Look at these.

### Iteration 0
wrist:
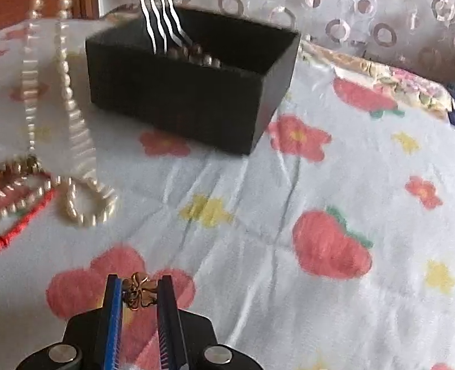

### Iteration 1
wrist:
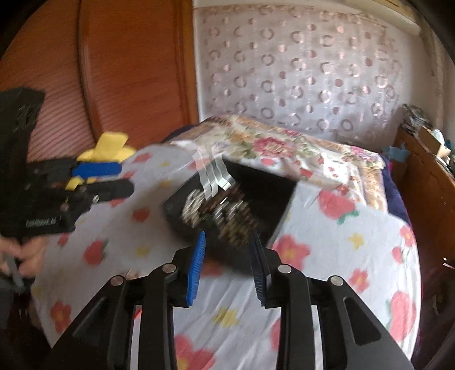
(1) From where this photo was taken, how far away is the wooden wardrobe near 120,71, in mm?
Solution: 603 mm
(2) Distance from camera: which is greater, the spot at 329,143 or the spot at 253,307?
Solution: The spot at 329,143
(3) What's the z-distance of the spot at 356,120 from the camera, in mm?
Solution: 1350 mm
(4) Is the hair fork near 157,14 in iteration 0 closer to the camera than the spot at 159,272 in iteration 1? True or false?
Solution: False
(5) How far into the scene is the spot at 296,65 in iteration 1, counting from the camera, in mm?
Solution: 1322 mm
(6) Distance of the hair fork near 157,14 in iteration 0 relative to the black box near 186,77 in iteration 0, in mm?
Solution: 117 mm
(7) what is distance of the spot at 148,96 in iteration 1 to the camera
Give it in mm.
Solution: 846 mm
